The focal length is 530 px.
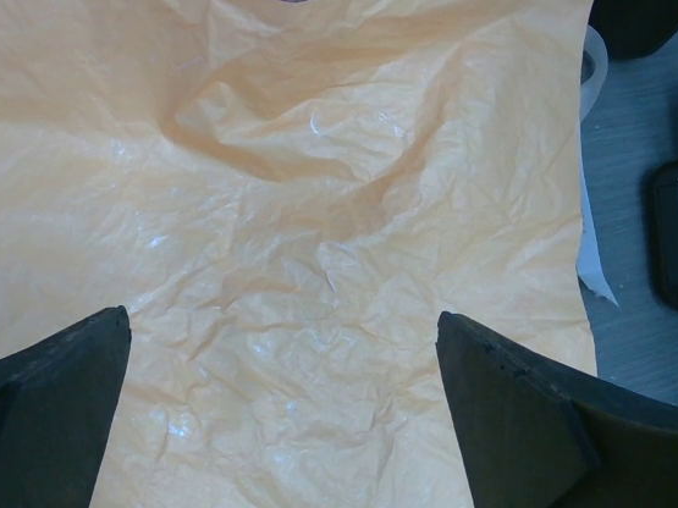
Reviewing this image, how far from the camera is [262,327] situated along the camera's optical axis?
0.368 meters

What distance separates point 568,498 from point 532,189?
36.2 cm

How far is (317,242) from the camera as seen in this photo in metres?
0.382

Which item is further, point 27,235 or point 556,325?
point 556,325

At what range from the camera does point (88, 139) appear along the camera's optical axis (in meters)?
0.366

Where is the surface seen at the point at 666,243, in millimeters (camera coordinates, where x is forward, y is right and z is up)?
(477, 279, 9)

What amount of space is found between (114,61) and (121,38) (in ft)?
0.063

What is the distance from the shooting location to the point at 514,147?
407 mm

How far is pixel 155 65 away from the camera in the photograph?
13.09 inches

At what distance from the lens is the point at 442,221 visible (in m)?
0.395

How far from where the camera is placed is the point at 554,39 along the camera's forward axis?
0.405 m

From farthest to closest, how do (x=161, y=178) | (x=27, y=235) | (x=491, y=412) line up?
(x=161, y=178)
(x=27, y=235)
(x=491, y=412)

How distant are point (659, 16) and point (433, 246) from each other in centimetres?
30.5

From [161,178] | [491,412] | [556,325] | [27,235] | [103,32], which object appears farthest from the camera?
[556,325]

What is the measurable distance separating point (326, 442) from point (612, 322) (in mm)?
263

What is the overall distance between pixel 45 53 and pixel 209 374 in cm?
23.7

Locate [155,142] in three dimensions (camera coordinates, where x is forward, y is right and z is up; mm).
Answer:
(377, -135, 82)

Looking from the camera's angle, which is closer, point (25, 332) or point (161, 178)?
point (25, 332)

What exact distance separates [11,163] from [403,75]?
28.4 cm

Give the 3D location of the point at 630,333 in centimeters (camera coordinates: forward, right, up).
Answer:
(46.0, 24.1, -6.6)

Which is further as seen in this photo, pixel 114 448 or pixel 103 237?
pixel 103 237

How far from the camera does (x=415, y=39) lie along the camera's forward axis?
371mm

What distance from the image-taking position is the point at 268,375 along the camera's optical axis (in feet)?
1.187
